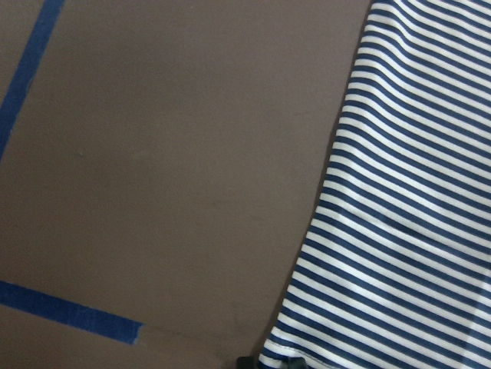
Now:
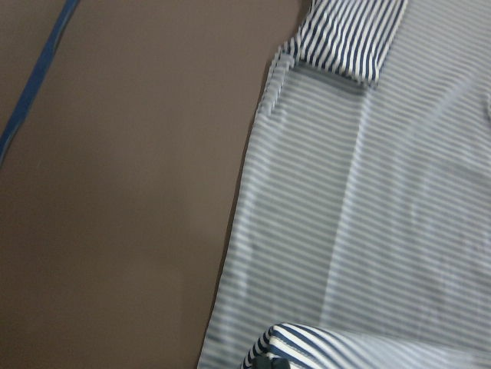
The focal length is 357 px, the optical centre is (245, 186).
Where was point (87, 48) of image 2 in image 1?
out of view
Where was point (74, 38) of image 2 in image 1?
out of view
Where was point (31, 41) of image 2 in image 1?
out of view
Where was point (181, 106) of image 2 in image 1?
out of view
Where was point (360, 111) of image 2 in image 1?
out of view
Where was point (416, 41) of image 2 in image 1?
out of view
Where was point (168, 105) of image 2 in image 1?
out of view
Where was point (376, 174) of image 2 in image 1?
out of view
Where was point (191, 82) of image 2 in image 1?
out of view
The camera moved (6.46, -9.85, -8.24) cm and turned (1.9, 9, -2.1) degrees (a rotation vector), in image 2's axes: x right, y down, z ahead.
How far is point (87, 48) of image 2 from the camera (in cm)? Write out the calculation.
In image 1: out of view, so can't triangulate
Depth ≈ 28.6 cm
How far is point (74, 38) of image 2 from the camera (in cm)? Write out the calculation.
In image 1: out of view, so can't triangulate
Depth ≈ 28.6 cm
